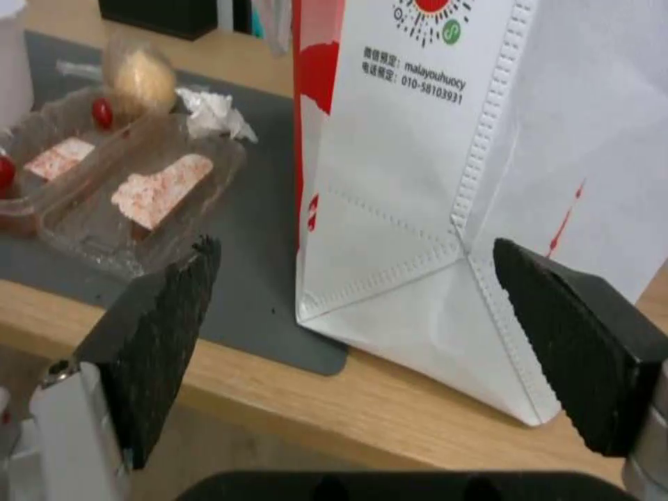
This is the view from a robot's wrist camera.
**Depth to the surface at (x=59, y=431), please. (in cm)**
6.1cm

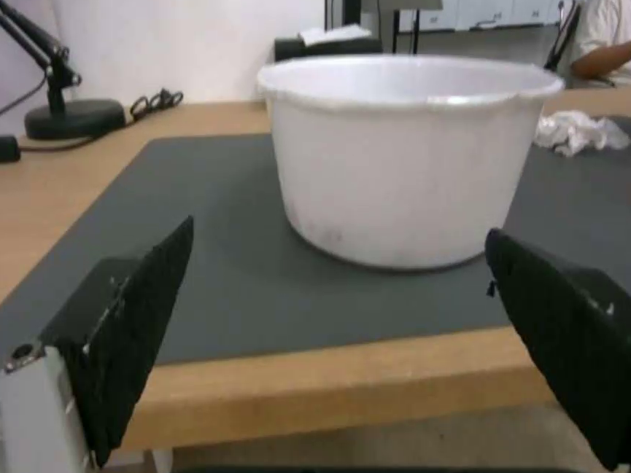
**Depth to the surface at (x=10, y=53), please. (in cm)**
69.6cm

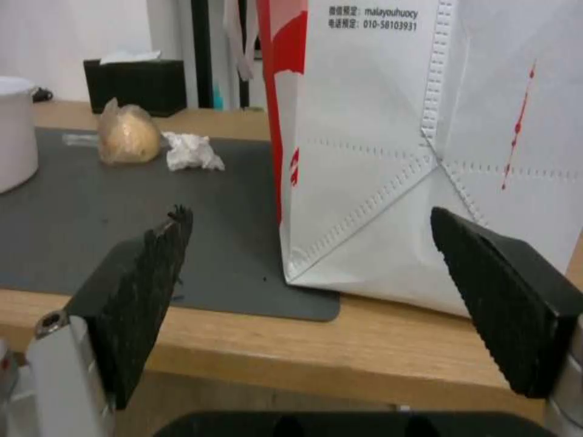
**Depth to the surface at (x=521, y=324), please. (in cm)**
8.0cm

